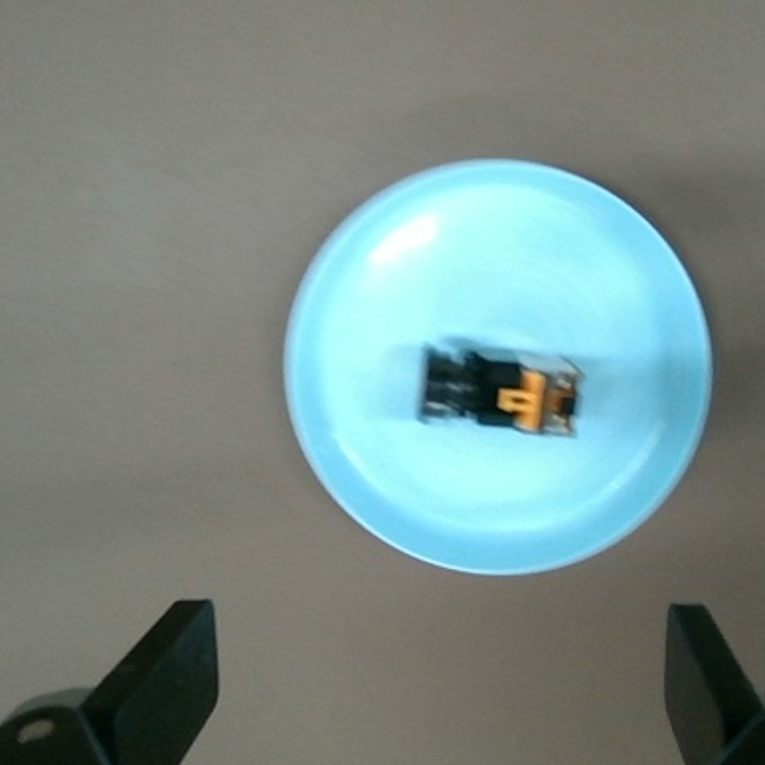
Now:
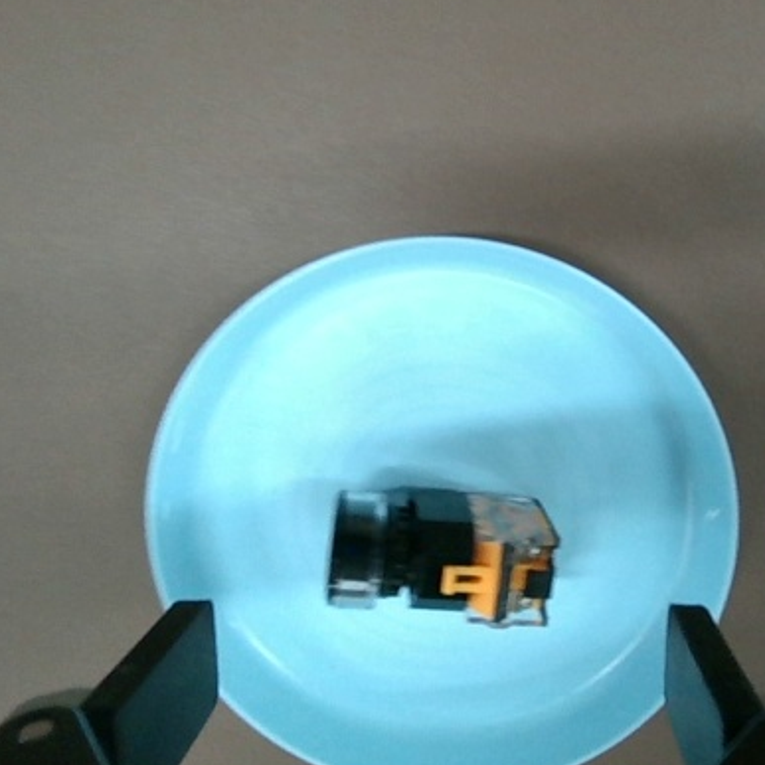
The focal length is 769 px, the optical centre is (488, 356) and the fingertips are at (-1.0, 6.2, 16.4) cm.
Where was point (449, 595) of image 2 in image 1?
[504, 411]
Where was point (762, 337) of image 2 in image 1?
[732, 242]
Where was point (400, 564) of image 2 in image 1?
[469, 388]
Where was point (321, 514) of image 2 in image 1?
[411, 361]
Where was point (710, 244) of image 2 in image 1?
[695, 172]
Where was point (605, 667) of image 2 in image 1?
[615, 478]
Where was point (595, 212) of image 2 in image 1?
[613, 148]
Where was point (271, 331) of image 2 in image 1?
[376, 232]
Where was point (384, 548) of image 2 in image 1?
[457, 378]
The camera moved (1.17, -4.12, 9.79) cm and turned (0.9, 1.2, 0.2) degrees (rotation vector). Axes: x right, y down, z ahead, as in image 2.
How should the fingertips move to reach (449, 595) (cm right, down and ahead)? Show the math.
Match in image 1: (504, 411)
Lens distortion: small
With the camera's turn undone = (504, 411) rotated by (-0.9, -1.2, -0.2) degrees = (488, 423)
Disparity in y = 423 - 595 = -172 px
Pixels from centre = 423 - 356 = 67 px
Depth = (focal length * move down - pixels from centre * move ahead) / disparity = (769 * (-4.12) - 67 * 9.79) / (-172) = (-3168.28 - 655.93) / (-172) = -3824.21 / (-172) = 22.2 cm
Right of the camera = (x - centre x) * depth / focal length = (449 - 488) * 22.2 / 769 = -1.1 cm
Down from the camera = (y - centre y) * depth / focal length = (595 - 356) * 22.2 / 769 = 6.9 cm
From the fingertips = (right, down, depth) - fingertips = (-1.1, 6.9, 22.2) - (-1.0, 6.2, 16.4) = (-0.1, 0.7, 5.8) cm
Between the fingers? no
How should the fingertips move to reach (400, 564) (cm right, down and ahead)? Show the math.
Match in image 1: (469, 388)
Lens distortion: small
With the camera's turn undone = (469, 388) rotated by (-0.9, -1.2, -0.2) degrees = (453, 400)
Disparity in y = 400 - 564 = -164 px
Pixels from centre = 400 - 356 = 44 px
Depth = (focal length * move down - pixels from centre * move ahead) / disparity = (769 * (-4.12) - 44 * 9.79) / (-164) = (-3168.28 - 430.76) / (-164) = -3599.04 / (-164) = 21.9 cm
Right of the camera = (x - centre x) * depth / focal length = (400 - 488) * 21.9 / 769 = -2.5 cm
Down from the camera = (y - centre y) * depth / focal length = (564 - 356) * 21.9 / 769 = 5.9 cm
From the fingertips = (right, down, depth) - fingertips = (-2.5, 5.9, 21.9) - (-1.0, 6.2, 16.4) = (-1.5, -0.3, 5.5) cm
Between the fingers? no
